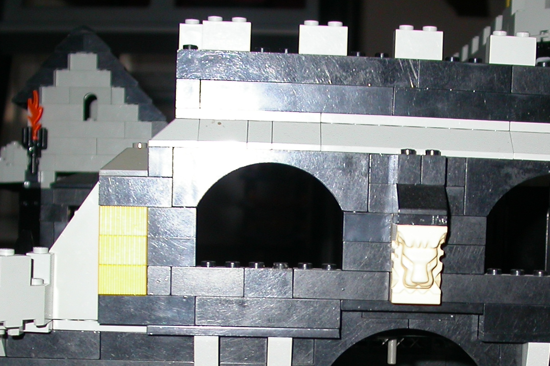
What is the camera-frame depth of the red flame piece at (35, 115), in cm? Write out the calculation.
Edge pixels: (33, 90), (37, 139)
True size parallel to the image plane ≈ 2.7 cm
Size in the image = √((37 - 33)² + (139 - 90)²) = 49 px
Focal length ≈ 1140 px
Depth = focal length · true size / size in the image = 1140 · 2.7 / 49 = 62.8 cm
